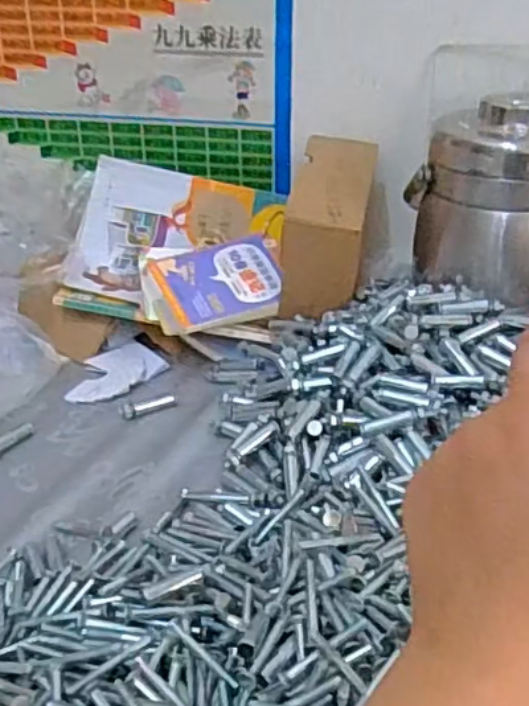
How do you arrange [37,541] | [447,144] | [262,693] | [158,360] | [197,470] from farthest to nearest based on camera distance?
1. [158,360]
2. [447,144]
3. [197,470]
4. [37,541]
5. [262,693]

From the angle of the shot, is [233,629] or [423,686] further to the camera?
[233,629]

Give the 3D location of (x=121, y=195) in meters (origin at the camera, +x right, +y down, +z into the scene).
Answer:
(-0.158, -0.174, 0.857)

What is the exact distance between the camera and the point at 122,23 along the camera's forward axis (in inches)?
33.40

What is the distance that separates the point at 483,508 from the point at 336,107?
68.0 cm

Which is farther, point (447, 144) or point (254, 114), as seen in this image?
point (254, 114)

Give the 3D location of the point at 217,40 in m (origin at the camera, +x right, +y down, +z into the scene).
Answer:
(-0.050, -0.333, 0.838)

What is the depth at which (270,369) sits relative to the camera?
0.71 meters

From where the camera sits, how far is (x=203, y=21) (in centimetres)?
83.1

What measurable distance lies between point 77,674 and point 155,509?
0.530 ft

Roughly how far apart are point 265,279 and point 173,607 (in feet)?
1.29

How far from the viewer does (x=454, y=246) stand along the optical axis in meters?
0.70

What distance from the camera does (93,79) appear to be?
2.905 feet

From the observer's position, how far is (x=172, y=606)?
44.9cm

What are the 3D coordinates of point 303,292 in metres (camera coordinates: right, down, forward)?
(0.037, -0.057, 0.732)

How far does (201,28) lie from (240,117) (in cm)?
9.7

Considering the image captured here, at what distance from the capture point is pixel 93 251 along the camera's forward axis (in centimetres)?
81.4

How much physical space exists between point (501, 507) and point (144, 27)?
762mm

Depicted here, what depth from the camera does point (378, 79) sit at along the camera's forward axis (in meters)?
0.82

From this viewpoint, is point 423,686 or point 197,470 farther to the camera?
point 197,470

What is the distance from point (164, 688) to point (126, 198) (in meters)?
0.58

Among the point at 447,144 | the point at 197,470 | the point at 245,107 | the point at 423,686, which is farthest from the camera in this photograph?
the point at 245,107

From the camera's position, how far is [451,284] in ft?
2.24
